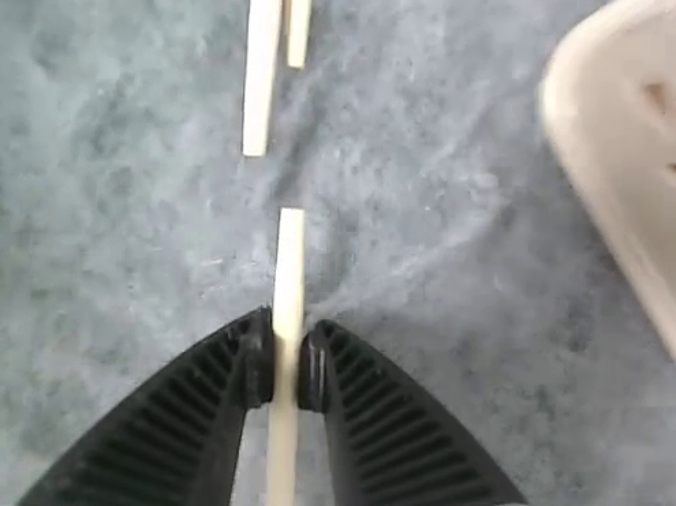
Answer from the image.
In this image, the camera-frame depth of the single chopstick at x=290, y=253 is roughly 0.14 m.
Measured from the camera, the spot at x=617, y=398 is 0.16 m away.
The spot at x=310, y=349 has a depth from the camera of 0.12 m.
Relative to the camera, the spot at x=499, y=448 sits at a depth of 0.16 m.
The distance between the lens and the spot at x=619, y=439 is 0.16 m.
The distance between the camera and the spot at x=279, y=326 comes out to 0.13 m.
